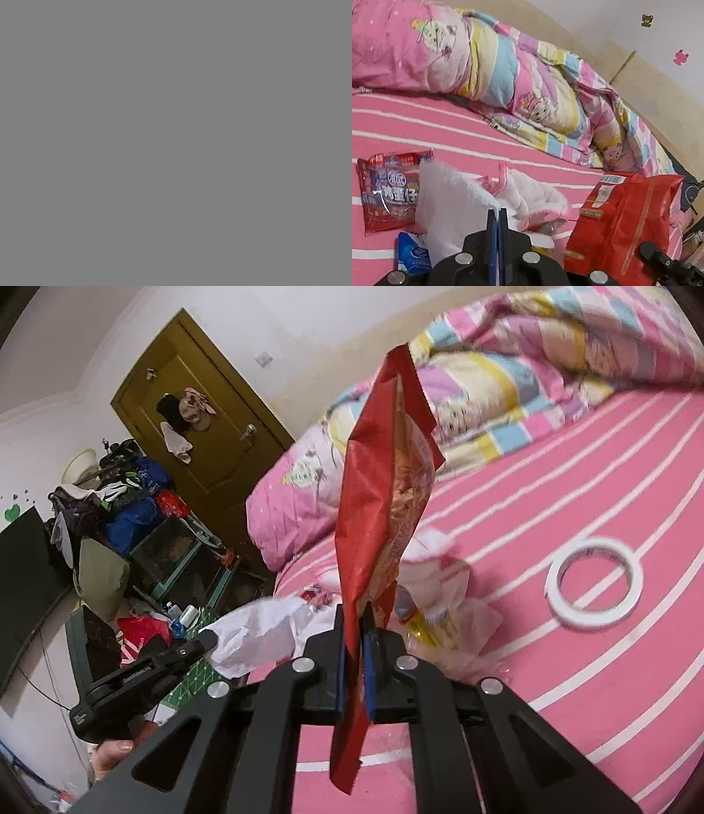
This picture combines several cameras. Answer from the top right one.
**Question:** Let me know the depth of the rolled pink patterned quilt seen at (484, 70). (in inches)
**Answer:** 19 in.

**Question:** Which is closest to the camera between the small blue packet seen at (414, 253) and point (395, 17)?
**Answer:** The small blue packet seen at (414, 253).

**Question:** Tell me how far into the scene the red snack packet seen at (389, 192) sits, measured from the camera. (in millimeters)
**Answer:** 211 mm.

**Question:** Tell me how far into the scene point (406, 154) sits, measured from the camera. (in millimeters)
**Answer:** 257 mm.

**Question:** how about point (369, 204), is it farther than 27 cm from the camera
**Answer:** No.

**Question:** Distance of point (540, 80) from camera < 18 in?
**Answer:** No.

